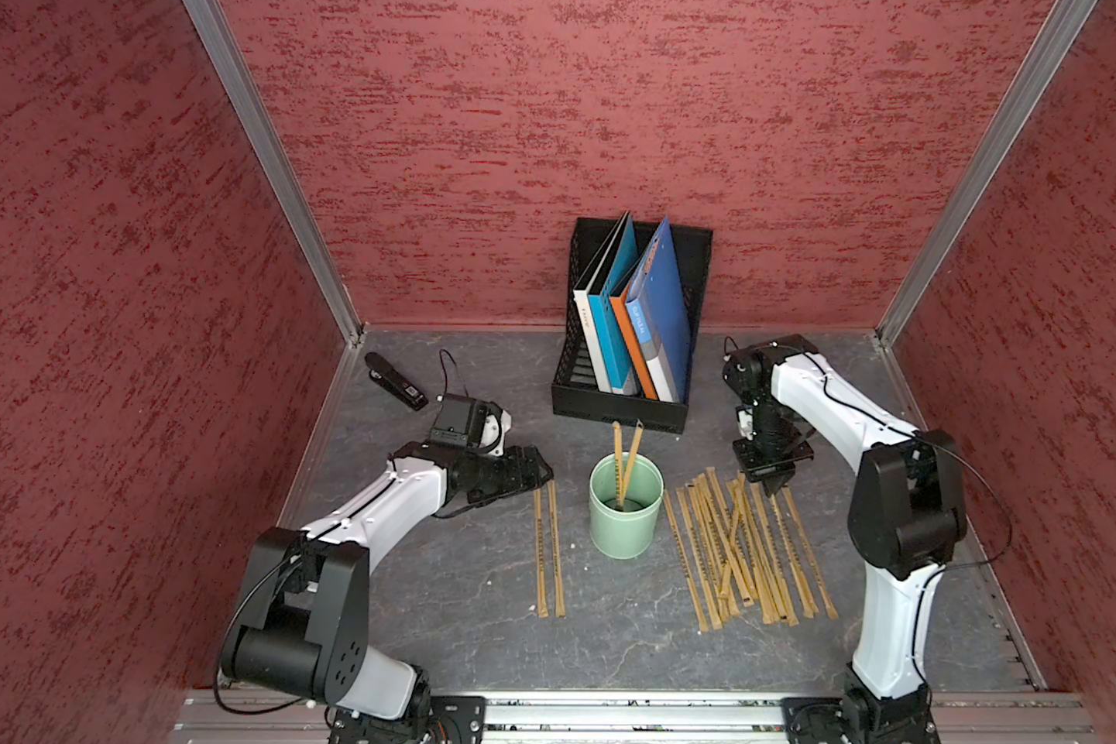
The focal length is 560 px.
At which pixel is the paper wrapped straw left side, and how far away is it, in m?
(560, 611), 0.854 m
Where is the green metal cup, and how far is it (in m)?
(629, 533), 0.867 m
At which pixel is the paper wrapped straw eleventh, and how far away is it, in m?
(746, 598), 0.849 m
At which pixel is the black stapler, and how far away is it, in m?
(380, 369), 1.110 m
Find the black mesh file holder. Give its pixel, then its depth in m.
(575, 391), 1.024 m
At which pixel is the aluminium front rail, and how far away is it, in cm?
(1062, 730), 77.3 cm
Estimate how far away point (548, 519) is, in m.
0.946
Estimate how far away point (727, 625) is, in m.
0.844
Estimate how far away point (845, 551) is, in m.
0.920
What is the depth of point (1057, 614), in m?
0.821
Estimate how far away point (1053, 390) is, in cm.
82.2
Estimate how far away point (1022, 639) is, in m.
0.882
